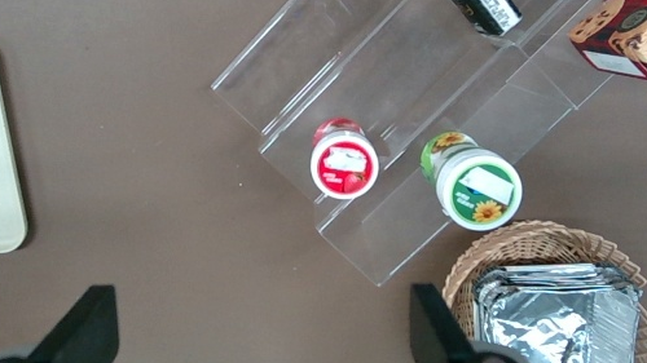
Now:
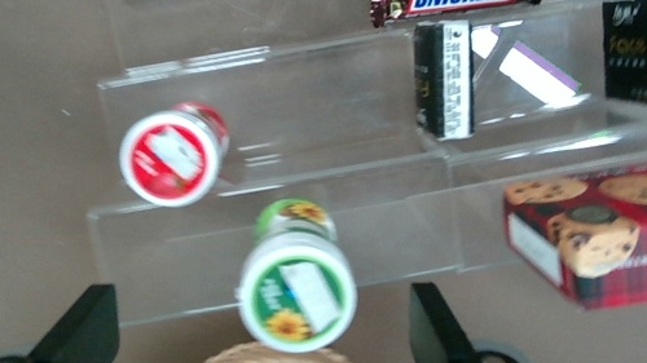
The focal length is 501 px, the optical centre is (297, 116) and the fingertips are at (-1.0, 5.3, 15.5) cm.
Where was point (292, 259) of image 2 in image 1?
[463, 172]
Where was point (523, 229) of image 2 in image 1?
[598, 55]
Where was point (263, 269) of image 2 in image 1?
[450, 189]
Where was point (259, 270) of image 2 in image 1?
[448, 191]
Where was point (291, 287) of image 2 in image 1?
[474, 188]
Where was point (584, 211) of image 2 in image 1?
[628, 20]
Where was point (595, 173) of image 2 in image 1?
out of view
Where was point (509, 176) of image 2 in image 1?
[565, 21]
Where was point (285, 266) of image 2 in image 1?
[462, 179]
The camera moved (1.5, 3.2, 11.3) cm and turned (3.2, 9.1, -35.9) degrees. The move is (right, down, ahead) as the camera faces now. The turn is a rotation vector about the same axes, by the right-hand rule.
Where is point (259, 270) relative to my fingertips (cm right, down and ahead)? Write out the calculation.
In image 1: (448, 191)
Lens distortion: small
Corrected for the turn = (448, 191) rotated by (-3.2, -9.1, 35.9) degrees = (292, 266)
Disparity in x = 292 - 259 = 33 px
Pixels from centre = 292 - 297 = -5 px
Depth = (focal length * move right - pixels from centre * move ahead) / disparity = (501 * 1.5 - (-5) * 11.3) / 33 = (751.5 - (-56.5)) / 33 = 808 / 33 = 24.5 cm
Right of the camera = (x - centre x) * depth / focal length = (259 - 297) * 24.5 / 501 = -1.9 cm
Down from the camera = (y - centre y) * depth / focal length = (270 - 116) * 24.5 / 501 = 7.5 cm
From the fingertips = (right, down, depth) - fingertips = (-1.9, 7.5, 24.5) - (-1.0, 5.3, 15.5) = (-0.9, 2.2, 9.0) cm
Is that point where the fingertips would close? no
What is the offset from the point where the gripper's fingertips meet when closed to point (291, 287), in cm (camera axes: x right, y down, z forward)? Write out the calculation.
In image 1: (474, 188)
Lens distortion: small
Corrected for the turn = (474, 188) rotated by (-3.2, -9.1, 35.9) degrees = (314, 277)
Disparity in x = 314 - 291 = 23 px
Pixels from centre = 314 - 297 = 17 px
Depth = (focal length * move right - pixels from centre * move ahead) / disparity = (501 * 1.5 - 17 * 11.3) / 23 = (751.5 - 192.1) / 23 = 559.4 / 23 = 24.3 cm
Right of the camera = (x - centre x) * depth / focal length = (291 - 297) * 24.3 / 501 = -0.3 cm
Down from the camera = (y - centre y) * depth / focal length = (287 - 116) * 24.3 / 501 = 8.3 cm
From the fingertips = (right, down, depth) - fingertips = (-0.3, 8.3, 24.3) - (-1.0, 5.3, 15.5) = (0.7, 3.0, 8.8) cm
Is that point where the fingertips would close? no
